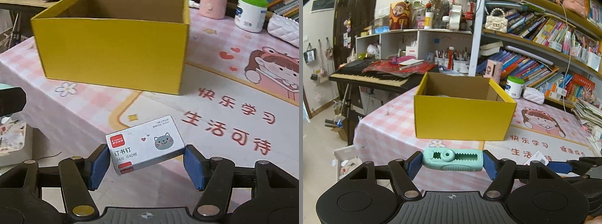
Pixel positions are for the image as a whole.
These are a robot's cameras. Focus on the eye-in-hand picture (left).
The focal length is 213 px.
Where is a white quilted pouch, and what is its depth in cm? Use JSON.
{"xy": [287, 31], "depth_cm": 49.7}
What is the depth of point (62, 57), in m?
0.323
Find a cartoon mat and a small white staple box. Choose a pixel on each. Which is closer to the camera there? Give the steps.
Cartoon mat: pixel (267, 114), depth ≈ 30.6 cm
Small white staple box: pixel (147, 144), depth ≈ 14.1 cm
Compare the depths: 14.1 < 30.6
Closer: small white staple box
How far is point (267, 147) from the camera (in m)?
0.258
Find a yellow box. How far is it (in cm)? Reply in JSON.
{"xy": [113, 51], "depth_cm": 29.9}
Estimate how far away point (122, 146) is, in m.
0.141
